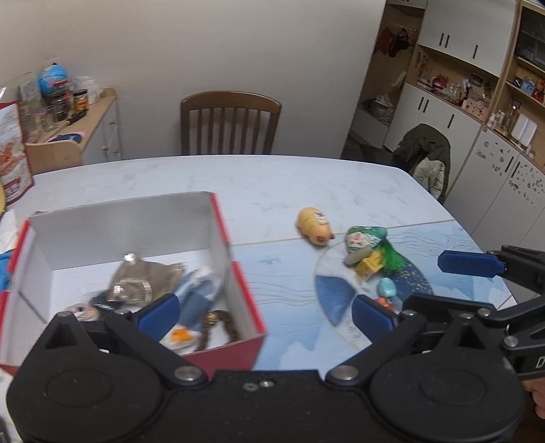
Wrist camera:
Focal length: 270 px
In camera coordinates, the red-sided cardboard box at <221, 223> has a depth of 12.1 inches.
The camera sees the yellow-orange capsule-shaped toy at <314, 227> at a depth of 17.4 inches.
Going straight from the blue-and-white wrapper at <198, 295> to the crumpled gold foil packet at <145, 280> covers 2.7 inches.
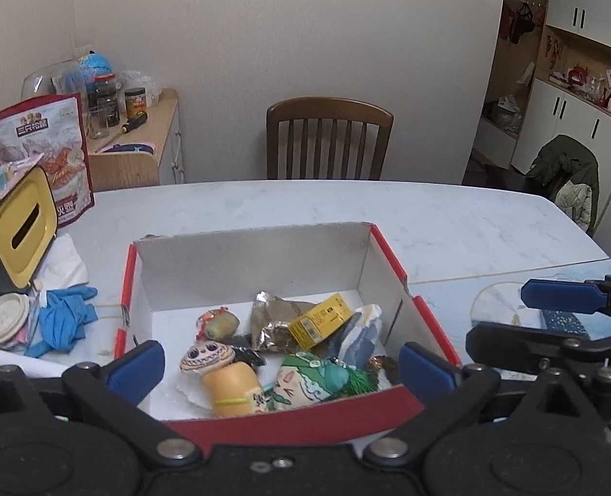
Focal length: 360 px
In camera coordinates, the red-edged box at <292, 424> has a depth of 9.7 inches.
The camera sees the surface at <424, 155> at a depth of 58.6 inches.
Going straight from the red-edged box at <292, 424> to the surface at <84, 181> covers 21.3 inches.
